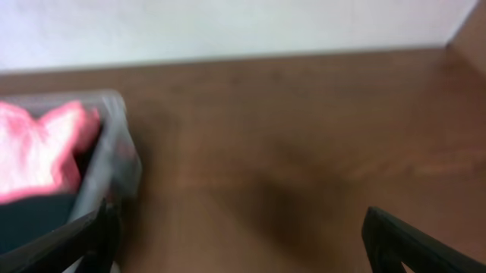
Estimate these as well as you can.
**The dark garment at <34, 215>: still ahead of the fingertips after they advance 2in in the direction they face? Write 1 for yes and 0 for no.**
1

**Sideways adjustment for the dark garment at <34, 215>? Answer in inches.**
8.2 left

